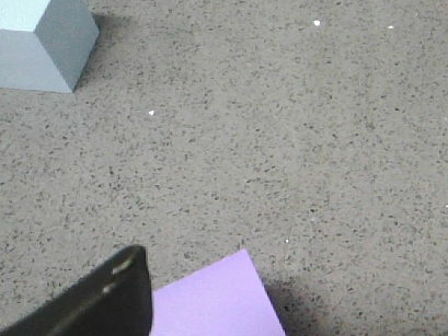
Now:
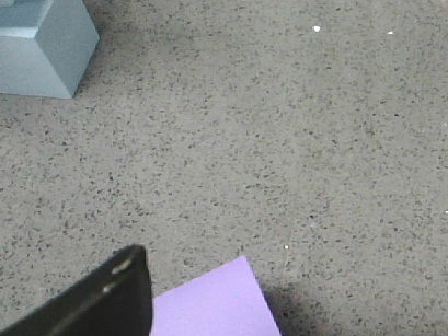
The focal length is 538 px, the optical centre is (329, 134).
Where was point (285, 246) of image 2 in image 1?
[285, 240]
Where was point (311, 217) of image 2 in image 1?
[312, 211]
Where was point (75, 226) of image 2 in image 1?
[75, 219]
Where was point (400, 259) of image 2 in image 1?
[400, 253]
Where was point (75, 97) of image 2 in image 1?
[75, 92]
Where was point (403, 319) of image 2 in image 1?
[404, 312]
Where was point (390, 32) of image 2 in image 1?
[390, 26]
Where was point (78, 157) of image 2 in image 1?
[78, 151]
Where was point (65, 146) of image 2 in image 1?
[65, 140]
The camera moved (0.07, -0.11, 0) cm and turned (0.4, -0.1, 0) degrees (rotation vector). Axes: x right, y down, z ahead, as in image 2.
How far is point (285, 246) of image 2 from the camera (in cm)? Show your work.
Match in image 1: (285, 240)
Lens distortion: small
Corrected for the turn = (285, 240) rotated by (-0.4, 0.1, 0) degrees = (286, 244)
Parallax in y = 244 - 246 = -2 px, too small to triangulate
Estimated depth ≈ 32.1 cm
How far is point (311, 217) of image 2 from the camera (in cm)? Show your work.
Match in image 1: (312, 211)
Lens distortion: small
Corrected for the turn = (312, 211) rotated by (-0.4, 0.1, 0) degrees = (313, 215)
Parallax in x = 313 - 311 = 2 px, too small to triangulate
Estimated depth ≈ 33.3 cm
